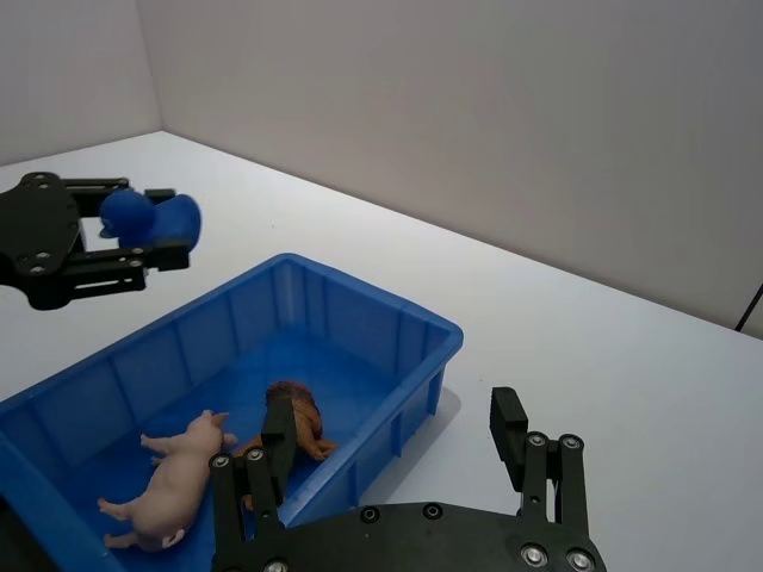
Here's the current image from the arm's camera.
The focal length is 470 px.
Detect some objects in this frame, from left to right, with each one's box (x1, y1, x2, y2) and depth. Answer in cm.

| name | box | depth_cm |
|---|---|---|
| blue plastic bin | [0, 254, 463, 572] | 39.2 |
| pink toy pig | [98, 410, 236, 552] | 25.2 |
| brown toy animal | [234, 381, 337, 510] | 30.5 |

